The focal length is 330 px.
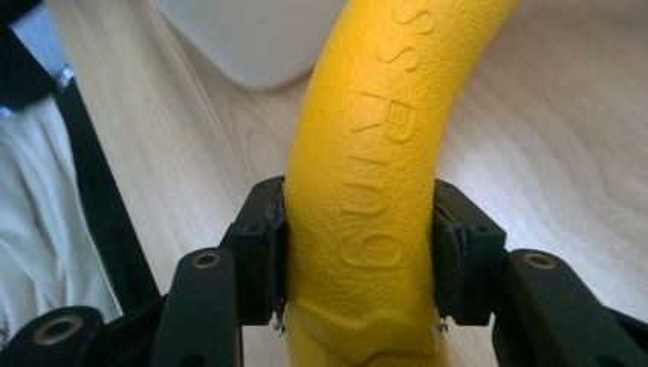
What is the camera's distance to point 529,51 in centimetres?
17.5

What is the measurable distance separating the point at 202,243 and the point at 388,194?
0.159 m

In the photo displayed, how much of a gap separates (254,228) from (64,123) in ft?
1.246

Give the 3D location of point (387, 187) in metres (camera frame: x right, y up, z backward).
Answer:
(0.014, -0.001, -0.072)

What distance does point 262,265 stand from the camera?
0.073 m

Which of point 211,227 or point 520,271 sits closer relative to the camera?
point 520,271

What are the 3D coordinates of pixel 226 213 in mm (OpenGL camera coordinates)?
(-58, -18, -201)

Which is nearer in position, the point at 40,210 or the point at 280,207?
the point at 280,207

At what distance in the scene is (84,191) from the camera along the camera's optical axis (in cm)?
31.8

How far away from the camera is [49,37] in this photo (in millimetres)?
459

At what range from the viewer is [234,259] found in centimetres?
7.0

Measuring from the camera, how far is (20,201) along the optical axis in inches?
12.54

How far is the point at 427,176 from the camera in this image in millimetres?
76

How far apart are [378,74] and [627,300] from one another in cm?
15.5

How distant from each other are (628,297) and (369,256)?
0.142m

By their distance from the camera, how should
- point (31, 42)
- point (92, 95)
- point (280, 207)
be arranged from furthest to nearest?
1. point (31, 42)
2. point (92, 95)
3. point (280, 207)

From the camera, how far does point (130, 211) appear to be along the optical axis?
0.220 m

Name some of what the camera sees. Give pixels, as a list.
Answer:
- yellow ring (367,153)
